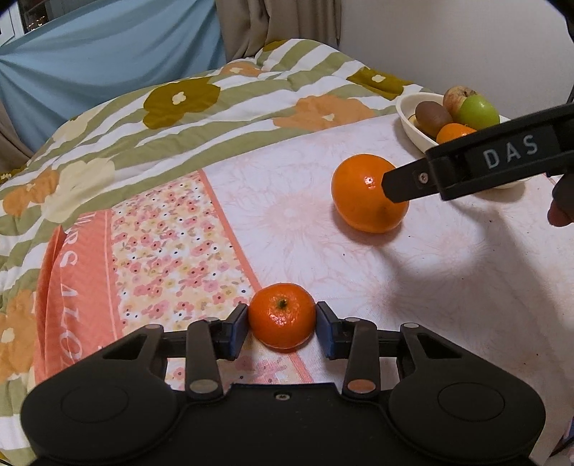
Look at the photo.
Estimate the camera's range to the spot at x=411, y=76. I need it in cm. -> 92.8 centimetres.
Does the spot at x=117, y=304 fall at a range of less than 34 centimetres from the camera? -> Yes.
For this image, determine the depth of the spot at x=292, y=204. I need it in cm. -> 22.7 centimetres.
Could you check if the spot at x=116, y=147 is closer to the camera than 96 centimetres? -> Yes.
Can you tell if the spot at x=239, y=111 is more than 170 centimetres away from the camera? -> No.
